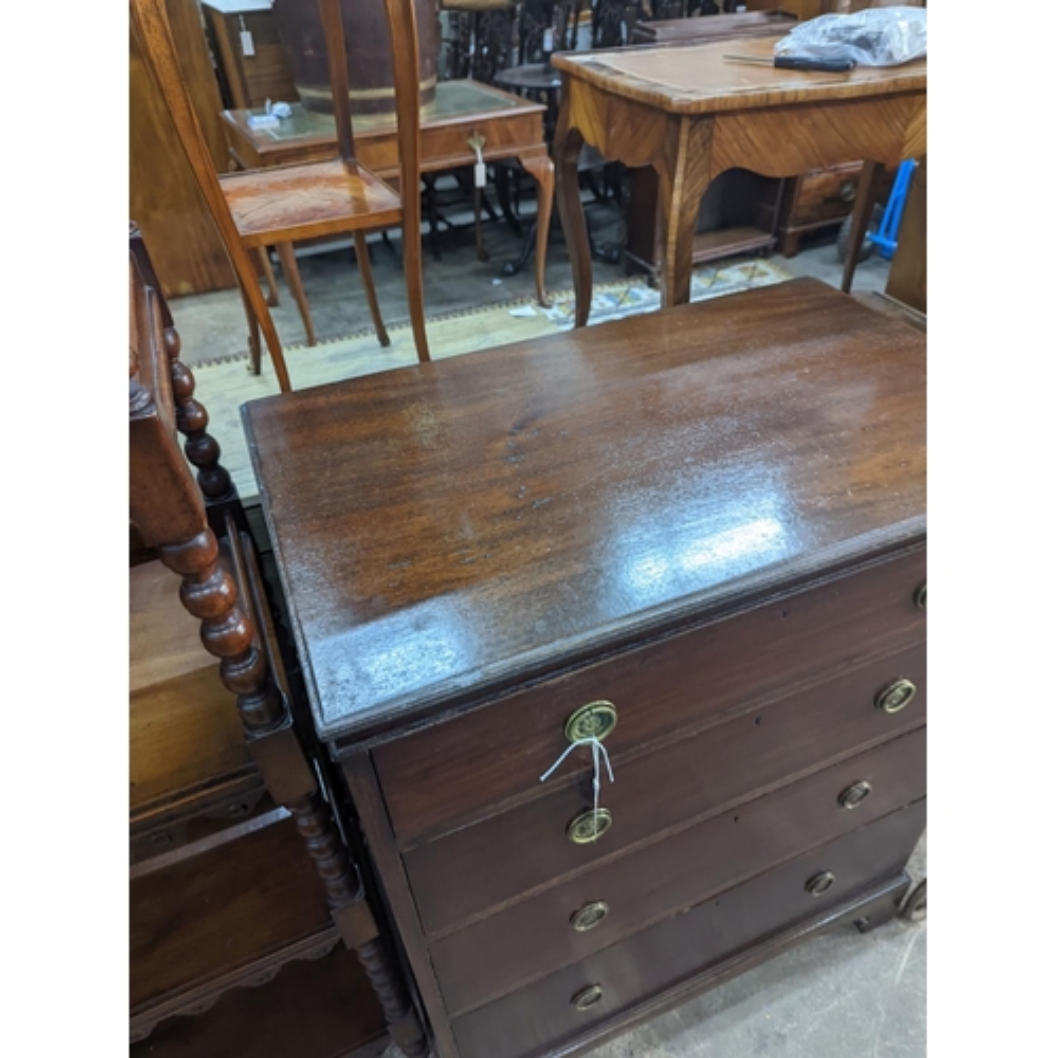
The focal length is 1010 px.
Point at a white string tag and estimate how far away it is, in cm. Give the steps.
Location: (595, 771)
Opposite edges: (580, 739), (597, 836)
Size in the image = √((597 - 580)² + (836 - 739)²) = 98 px
Physical size ≈ 12.7 cm
Depth = focal length × physical size / size in the image = 1010 × 12.7 / 98 = 130.9 cm
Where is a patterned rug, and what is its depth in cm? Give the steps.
Location: (445, 343)
Opposite edges: (208, 407), (779, 267)
Size in the image = √((779 - 208)² + (407 - 267)²) = 588 px
Physical size ≈ 168.2 cm
Depth = focal length × physical size / size in the image = 1010 × 168.2 / 588 = 288.9 cm
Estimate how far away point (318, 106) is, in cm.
288.3
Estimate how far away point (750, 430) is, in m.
1.451
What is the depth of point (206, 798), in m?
1.330
